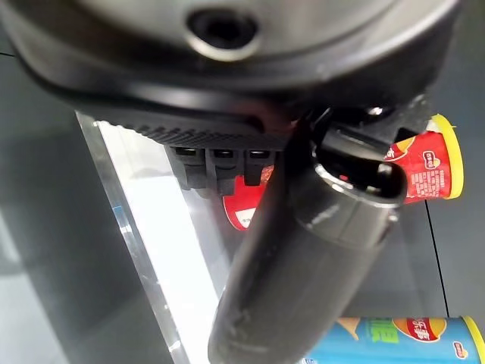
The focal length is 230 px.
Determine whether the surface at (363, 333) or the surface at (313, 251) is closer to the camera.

The surface at (313, 251)

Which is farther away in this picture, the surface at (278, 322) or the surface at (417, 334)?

The surface at (417, 334)

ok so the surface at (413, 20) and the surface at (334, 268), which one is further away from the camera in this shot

The surface at (334, 268)

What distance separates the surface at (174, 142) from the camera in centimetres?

7.9 cm

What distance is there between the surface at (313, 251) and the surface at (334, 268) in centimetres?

0.9 cm

